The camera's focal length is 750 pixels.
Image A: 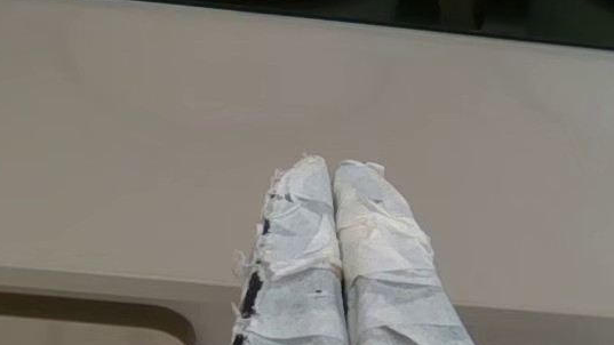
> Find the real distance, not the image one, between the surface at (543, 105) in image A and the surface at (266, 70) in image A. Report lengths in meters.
0.190 m or so.
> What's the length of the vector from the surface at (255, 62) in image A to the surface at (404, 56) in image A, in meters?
Around 0.110 m, point to point.
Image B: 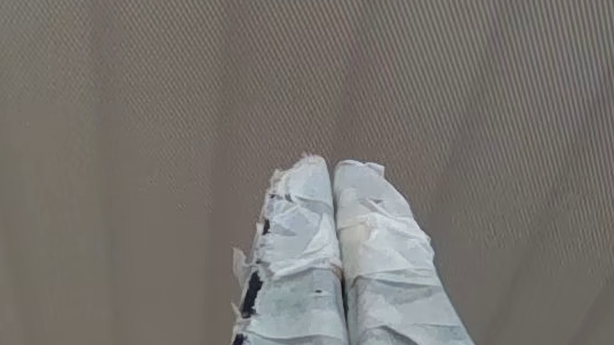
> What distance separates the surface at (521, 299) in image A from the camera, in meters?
Around 0.379 m.
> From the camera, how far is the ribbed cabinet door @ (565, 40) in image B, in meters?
It's roughly 0.259 m from the lens.
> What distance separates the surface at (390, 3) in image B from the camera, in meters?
It's roughly 0.248 m from the lens.
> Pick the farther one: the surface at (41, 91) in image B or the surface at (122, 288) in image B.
The surface at (122, 288) in image B is the more distant one.
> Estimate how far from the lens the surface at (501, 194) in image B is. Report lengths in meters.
Approximately 0.301 m.
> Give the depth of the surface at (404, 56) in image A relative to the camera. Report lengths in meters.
I'd say 0.550 m.
